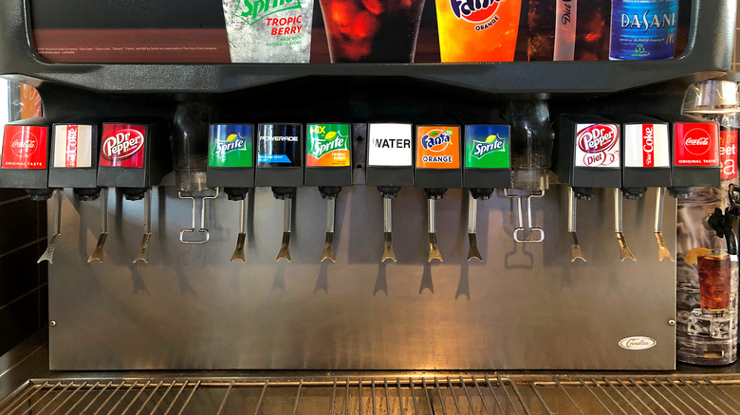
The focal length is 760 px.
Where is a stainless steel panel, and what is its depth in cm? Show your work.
Pixel: (358, 290)
Opposite edges: (49, 290), (671, 290)
Size in the image = 671 − 49 = 622 px
Actual size ≈ 98.8 cm
Depth = focal length × actual size ÷ size in the image = 760 × 98.8 ÷ 622 = 120.7 cm
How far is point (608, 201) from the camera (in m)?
1.19
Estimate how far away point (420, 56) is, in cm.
100.8
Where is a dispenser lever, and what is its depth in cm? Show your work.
Pixel: (102, 228)
Opposite edges: (98, 260), (107, 188)
Size in the image = √((107 − 98)² + (260 − 188)²) = 73 px
Actual size ≈ 11.0 cm
Depth = focal length × actual size ÷ size in the image = 760 × 11.0 ÷ 73 = 114.5 cm
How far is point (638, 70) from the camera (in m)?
0.96
